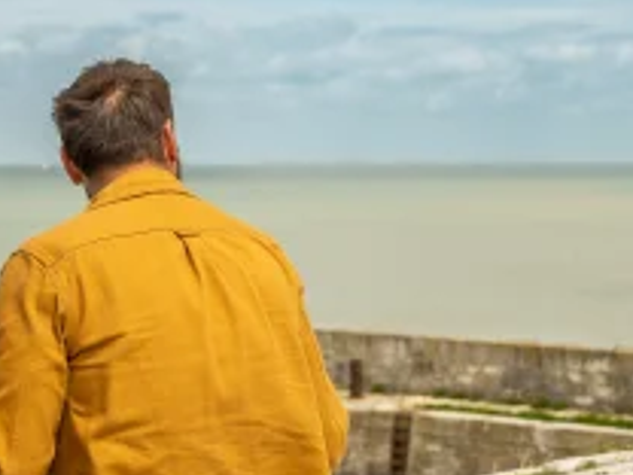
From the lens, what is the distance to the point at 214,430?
3746mm

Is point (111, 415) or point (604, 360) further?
point (604, 360)

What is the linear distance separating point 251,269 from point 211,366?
156 mm

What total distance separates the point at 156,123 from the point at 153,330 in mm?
314

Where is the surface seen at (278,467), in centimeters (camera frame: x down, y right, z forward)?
(32, -5, 381)

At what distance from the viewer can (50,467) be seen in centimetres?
378

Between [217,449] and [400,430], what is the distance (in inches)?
763

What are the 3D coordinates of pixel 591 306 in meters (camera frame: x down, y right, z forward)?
(1.48, 5.94, 58.80)

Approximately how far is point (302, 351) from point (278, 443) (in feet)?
0.45

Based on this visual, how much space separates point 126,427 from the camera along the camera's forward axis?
372 cm

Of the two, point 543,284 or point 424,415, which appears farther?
point 543,284

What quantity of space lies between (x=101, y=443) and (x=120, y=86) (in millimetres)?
503

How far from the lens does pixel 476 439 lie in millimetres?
22216

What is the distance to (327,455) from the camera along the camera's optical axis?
390 centimetres

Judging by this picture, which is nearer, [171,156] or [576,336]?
[171,156]

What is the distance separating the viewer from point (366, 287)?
69247mm

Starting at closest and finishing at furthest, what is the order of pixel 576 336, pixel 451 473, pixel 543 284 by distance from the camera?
pixel 451 473 < pixel 576 336 < pixel 543 284

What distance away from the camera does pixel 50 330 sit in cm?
369

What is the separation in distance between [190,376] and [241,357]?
0.26ft

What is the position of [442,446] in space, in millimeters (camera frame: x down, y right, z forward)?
(1728, 1047, 22591)

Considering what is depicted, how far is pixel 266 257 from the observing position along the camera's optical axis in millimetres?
3822

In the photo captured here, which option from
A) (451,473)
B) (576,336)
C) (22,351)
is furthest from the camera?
(576,336)

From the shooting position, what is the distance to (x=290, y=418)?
3.80 metres
